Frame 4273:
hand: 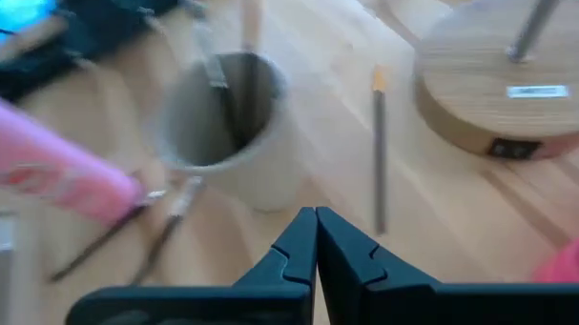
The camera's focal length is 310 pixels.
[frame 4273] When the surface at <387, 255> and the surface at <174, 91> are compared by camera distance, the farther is the surface at <174, 91>.
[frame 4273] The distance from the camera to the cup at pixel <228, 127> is 22.0 cm.
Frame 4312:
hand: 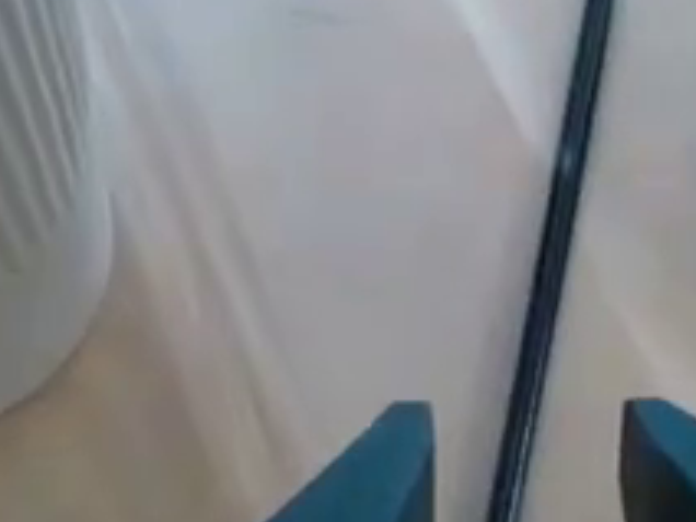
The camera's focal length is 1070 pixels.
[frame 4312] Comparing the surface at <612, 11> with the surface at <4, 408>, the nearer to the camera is the surface at <4, 408>.
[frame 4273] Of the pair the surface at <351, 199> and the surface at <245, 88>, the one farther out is the surface at <351, 199>.
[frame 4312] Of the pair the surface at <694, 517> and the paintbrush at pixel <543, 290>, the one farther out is the paintbrush at pixel <543, 290>.
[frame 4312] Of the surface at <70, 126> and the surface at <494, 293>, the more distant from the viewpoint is the surface at <494, 293>.
